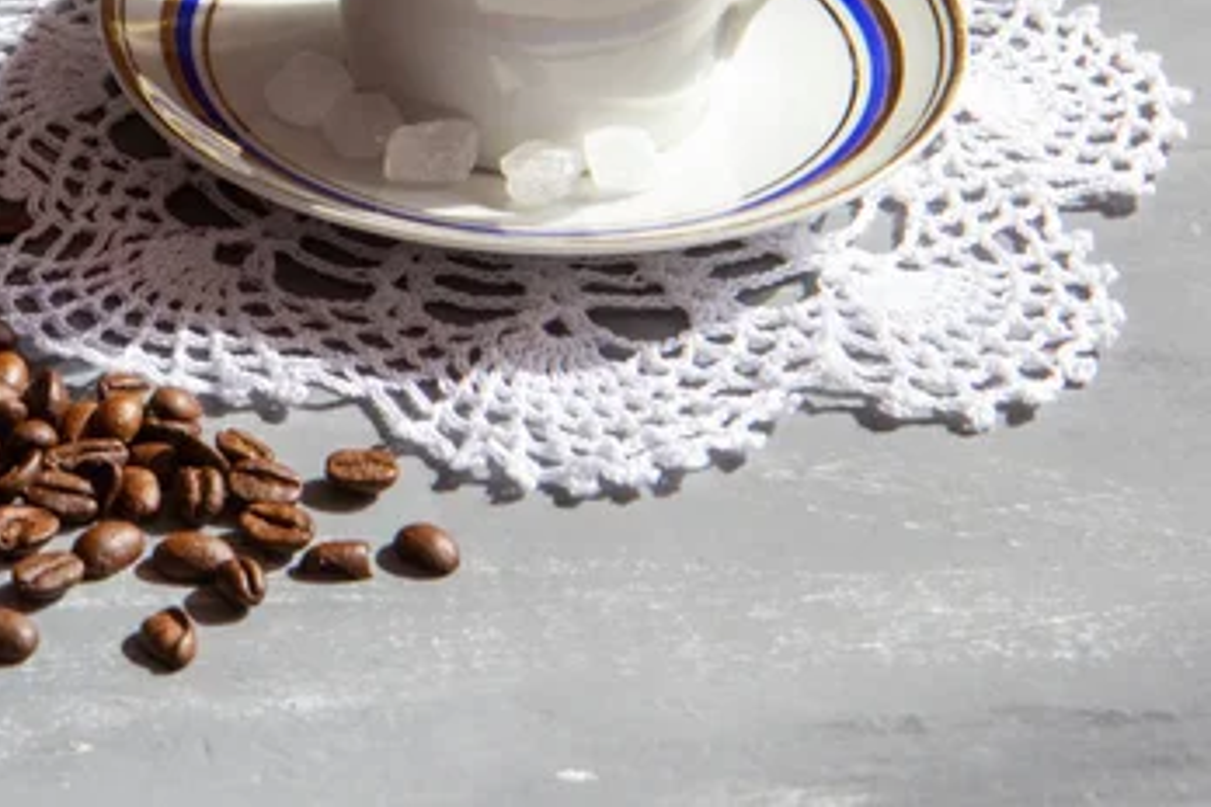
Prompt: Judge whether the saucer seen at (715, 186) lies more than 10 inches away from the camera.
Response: Yep

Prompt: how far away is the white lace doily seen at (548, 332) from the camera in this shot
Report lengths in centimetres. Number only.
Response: 62.8

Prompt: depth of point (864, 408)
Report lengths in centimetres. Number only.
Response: 61.6

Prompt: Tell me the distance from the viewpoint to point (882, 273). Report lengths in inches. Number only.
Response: 25.1

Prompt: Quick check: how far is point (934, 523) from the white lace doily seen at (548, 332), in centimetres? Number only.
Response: 6.7

